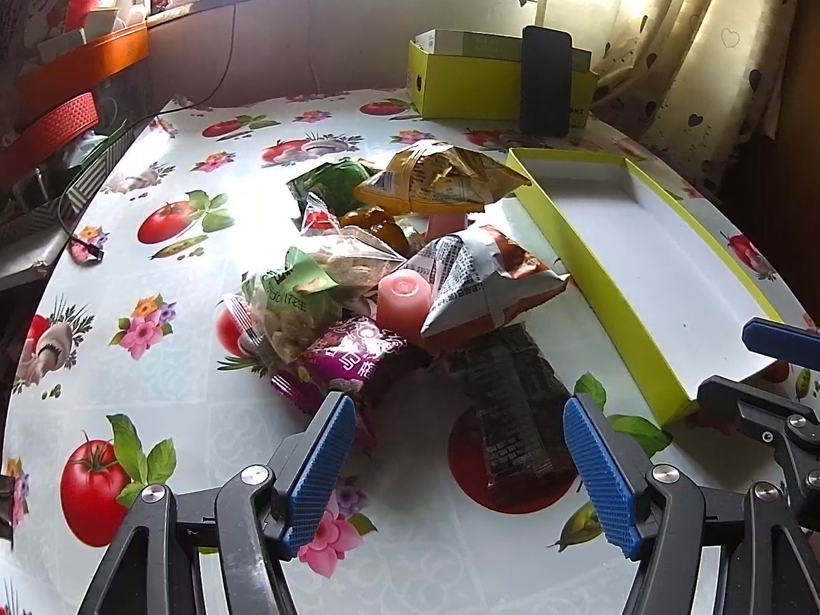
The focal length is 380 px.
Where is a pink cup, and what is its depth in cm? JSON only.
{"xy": [403, 298], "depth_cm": 18.8}
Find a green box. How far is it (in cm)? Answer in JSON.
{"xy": [464, 81], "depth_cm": 44.9}
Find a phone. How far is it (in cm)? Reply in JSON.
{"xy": [545, 81], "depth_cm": 44.6}
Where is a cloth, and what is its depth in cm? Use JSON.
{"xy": [151, 356], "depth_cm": 18.2}
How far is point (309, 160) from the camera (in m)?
0.362
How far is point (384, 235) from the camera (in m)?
0.258
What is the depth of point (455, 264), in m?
0.192
